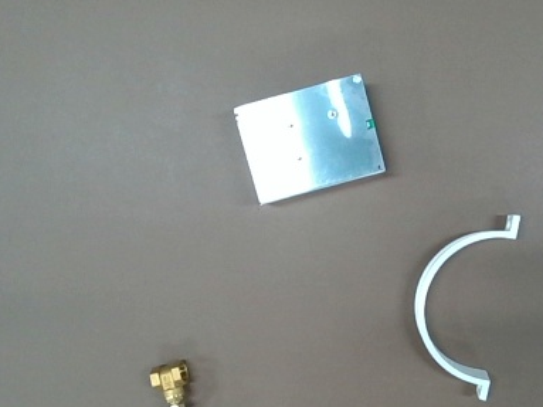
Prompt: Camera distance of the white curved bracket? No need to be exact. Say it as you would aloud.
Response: fifty-eight centimetres

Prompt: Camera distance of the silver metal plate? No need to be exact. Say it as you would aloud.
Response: fifty-four centimetres

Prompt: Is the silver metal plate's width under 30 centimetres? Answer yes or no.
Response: yes

